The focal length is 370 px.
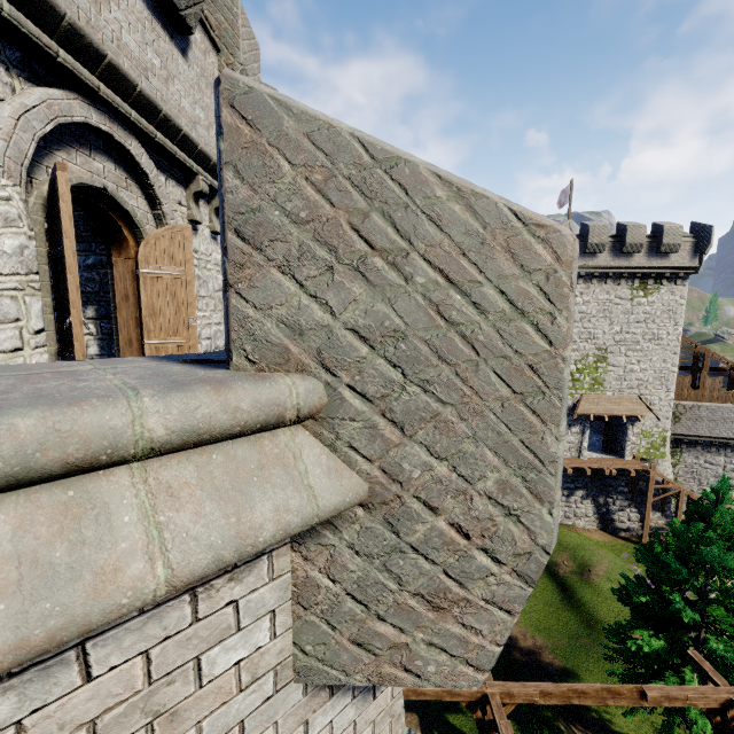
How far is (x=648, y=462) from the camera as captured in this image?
28.7 meters

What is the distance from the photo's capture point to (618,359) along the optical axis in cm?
2739

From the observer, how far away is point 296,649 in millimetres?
1457

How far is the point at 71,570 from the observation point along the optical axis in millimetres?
795

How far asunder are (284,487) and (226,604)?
0.47 m

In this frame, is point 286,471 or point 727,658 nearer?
point 286,471

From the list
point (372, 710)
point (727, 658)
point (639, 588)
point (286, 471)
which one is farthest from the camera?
point (639, 588)

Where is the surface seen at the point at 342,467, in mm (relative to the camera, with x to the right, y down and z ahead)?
(-89, 364, 1332)

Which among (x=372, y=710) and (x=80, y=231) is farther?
(x=80, y=231)

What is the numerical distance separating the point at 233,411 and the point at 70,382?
490 millimetres

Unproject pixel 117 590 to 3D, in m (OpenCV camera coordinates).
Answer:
(-0.56, 0.50, 0.82)

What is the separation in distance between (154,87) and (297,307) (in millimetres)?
6556

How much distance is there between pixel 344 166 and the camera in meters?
1.21

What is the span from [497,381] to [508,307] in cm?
26

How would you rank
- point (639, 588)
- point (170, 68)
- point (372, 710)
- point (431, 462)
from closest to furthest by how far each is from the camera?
point (431, 462), point (372, 710), point (170, 68), point (639, 588)

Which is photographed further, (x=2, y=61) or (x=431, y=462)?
(x=2, y=61)

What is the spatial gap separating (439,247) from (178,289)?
6.21m

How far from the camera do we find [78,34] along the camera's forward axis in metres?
4.09

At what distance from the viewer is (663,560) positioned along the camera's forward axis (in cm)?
1314

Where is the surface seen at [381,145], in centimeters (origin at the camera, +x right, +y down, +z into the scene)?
(5, -73, 121)

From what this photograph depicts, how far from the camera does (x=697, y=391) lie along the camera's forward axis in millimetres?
29781

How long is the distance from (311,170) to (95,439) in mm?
997

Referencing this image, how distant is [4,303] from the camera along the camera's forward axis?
11.4 feet
